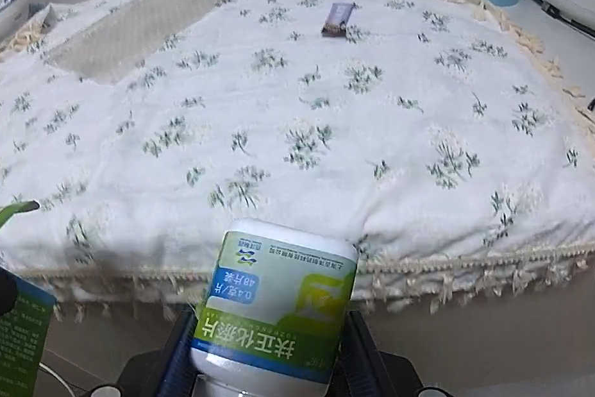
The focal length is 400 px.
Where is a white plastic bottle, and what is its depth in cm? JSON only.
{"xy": [268, 327], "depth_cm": 10.3}
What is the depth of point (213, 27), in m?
0.43
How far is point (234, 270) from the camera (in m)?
0.11
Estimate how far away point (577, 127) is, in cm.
27.1
